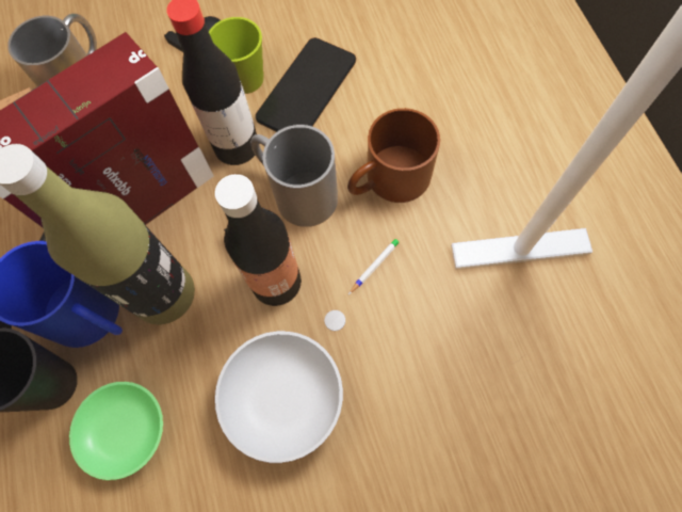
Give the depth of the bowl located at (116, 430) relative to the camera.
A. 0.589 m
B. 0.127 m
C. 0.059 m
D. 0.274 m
A

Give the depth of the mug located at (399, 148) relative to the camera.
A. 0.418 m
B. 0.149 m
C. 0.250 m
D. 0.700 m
D

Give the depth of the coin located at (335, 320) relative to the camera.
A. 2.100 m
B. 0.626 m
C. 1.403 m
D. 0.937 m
B

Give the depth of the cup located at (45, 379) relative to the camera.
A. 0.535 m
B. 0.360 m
A

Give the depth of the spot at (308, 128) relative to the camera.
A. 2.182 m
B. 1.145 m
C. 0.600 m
C

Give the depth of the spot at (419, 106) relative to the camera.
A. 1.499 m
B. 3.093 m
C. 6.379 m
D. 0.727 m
D

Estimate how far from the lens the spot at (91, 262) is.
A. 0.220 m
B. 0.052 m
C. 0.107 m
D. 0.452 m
D

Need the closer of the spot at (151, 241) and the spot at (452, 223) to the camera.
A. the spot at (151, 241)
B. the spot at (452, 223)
A

